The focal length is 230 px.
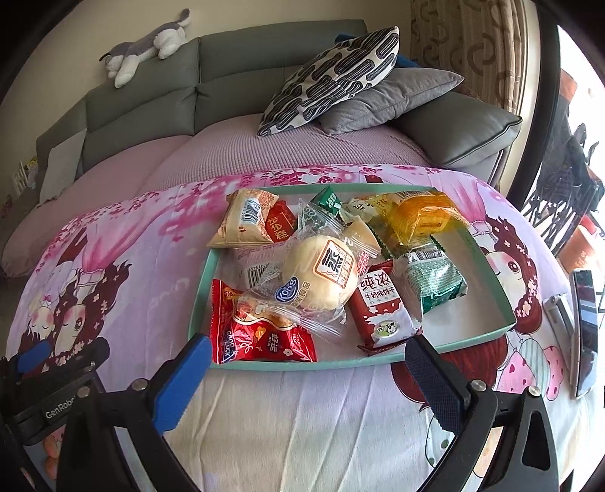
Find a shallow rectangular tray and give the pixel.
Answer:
(474, 269)

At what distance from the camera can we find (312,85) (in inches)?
15.82

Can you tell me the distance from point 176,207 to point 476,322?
0.440m

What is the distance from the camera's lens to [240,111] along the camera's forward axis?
75.3 centimetres

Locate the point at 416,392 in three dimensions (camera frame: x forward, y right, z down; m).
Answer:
(0.150, 0.087, 0.099)

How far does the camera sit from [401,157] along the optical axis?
440 millimetres

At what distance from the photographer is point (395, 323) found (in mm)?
165

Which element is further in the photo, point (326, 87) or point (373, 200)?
point (326, 87)

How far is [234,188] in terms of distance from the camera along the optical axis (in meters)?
0.350

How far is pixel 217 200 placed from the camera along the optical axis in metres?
0.333

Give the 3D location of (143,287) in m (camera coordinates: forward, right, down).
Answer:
(0.231, -0.197, 0.024)

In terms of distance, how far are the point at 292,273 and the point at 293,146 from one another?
39.8 centimetres

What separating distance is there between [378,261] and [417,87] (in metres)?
0.497

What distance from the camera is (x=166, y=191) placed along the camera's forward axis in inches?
14.90

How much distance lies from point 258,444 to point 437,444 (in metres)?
0.136

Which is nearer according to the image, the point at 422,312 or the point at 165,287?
the point at 422,312

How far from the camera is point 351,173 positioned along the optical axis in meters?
0.362

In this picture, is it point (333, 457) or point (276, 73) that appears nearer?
point (333, 457)
